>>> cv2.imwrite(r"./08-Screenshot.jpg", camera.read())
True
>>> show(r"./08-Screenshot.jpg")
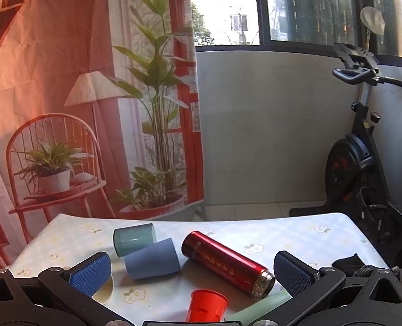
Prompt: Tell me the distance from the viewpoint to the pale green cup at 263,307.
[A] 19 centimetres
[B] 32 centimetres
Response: [B] 32 centimetres

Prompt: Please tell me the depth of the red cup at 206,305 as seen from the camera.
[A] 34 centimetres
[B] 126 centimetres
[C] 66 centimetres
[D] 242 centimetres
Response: [A] 34 centimetres

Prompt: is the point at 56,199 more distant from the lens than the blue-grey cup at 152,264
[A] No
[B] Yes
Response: [B] Yes

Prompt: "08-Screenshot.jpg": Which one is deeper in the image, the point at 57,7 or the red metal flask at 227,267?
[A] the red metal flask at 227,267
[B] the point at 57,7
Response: [B] the point at 57,7

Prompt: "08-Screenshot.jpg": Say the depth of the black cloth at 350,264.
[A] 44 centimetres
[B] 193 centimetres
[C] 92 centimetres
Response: [A] 44 centimetres

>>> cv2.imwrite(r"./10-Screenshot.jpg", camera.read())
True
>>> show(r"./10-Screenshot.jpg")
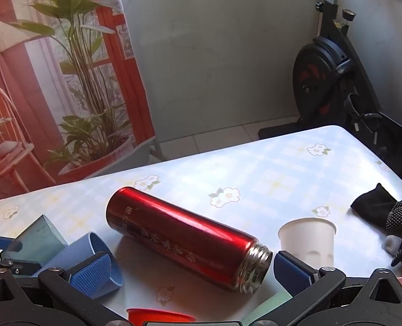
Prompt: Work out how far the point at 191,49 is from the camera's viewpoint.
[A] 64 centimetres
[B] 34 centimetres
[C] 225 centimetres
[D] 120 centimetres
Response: [D] 120 centimetres

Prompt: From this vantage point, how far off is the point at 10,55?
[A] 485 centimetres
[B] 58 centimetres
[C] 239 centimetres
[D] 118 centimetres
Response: [B] 58 centimetres

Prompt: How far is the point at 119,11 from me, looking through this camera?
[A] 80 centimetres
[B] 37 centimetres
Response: [A] 80 centimetres

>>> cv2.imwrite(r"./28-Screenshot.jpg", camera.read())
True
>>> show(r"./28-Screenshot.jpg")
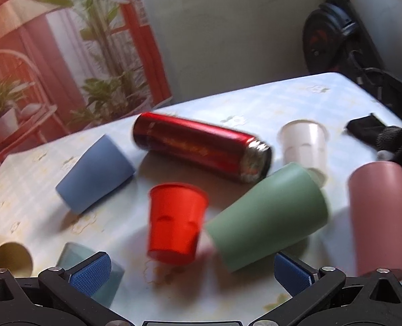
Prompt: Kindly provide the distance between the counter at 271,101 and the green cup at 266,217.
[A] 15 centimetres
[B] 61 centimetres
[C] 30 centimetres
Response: [C] 30 centimetres

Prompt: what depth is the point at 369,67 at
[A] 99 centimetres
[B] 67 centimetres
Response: [B] 67 centimetres

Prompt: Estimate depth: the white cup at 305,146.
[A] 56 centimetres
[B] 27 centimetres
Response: [B] 27 centimetres

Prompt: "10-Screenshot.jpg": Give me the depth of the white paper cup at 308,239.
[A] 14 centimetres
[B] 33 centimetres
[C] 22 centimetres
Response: [C] 22 centimetres

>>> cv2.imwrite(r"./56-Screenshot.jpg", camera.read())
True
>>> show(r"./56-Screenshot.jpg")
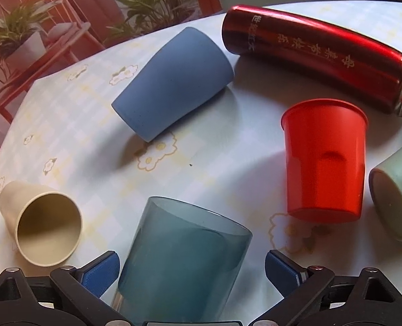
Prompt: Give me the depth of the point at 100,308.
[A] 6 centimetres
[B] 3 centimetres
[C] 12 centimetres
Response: [A] 6 centimetres

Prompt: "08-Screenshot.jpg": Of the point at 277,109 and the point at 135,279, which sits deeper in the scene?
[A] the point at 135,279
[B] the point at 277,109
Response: [B] the point at 277,109

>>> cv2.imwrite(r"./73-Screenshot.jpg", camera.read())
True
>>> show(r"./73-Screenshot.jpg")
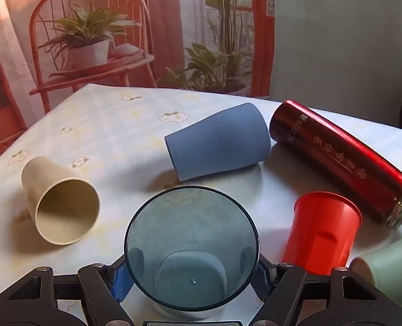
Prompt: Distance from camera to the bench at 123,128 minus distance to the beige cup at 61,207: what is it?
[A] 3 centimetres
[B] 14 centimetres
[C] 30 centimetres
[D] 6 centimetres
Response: [B] 14 centimetres

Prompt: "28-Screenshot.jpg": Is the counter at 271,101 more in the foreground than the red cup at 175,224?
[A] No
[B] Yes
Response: [A] No

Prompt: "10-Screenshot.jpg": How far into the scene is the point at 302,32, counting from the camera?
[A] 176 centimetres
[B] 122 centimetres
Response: [B] 122 centimetres

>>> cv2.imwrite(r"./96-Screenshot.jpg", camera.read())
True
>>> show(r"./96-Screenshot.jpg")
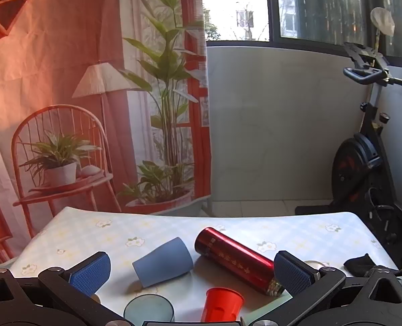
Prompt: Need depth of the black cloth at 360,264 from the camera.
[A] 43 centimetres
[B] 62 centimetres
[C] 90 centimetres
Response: [A] 43 centimetres

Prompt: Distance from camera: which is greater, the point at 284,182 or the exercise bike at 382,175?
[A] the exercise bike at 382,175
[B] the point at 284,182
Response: [B] the point at 284,182

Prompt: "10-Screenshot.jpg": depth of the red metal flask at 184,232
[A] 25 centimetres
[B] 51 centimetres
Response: [A] 25 centimetres

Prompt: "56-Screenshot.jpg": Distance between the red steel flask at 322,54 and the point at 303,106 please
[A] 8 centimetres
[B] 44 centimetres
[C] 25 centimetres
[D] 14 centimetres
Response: [A] 8 centimetres

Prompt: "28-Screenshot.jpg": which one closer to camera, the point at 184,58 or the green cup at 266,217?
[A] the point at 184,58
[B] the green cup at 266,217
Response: [B] the green cup at 266,217

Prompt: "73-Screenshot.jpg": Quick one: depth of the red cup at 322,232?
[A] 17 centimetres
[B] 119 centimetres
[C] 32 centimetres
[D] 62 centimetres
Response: [A] 17 centimetres

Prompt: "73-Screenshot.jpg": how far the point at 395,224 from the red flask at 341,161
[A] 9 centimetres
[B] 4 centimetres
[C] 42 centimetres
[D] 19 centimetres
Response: [A] 9 centimetres

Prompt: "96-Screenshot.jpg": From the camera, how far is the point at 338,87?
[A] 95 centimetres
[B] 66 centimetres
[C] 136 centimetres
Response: [C] 136 centimetres

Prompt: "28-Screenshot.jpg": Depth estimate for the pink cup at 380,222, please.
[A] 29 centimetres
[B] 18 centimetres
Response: [B] 18 centimetres

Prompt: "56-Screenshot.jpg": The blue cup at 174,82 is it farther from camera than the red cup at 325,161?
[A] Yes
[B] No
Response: [A] Yes

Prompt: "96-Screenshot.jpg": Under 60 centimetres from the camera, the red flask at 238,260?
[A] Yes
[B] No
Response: [A] Yes

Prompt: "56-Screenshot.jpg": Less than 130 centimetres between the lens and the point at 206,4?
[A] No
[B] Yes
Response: [B] Yes

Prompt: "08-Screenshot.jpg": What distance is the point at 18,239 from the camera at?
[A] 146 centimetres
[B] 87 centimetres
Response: [B] 87 centimetres

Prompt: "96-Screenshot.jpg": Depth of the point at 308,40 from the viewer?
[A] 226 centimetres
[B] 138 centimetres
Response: [B] 138 centimetres

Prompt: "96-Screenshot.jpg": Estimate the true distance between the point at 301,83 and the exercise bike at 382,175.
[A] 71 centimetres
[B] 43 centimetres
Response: [A] 71 centimetres

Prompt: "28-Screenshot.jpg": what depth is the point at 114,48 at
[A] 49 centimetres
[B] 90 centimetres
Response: [B] 90 centimetres

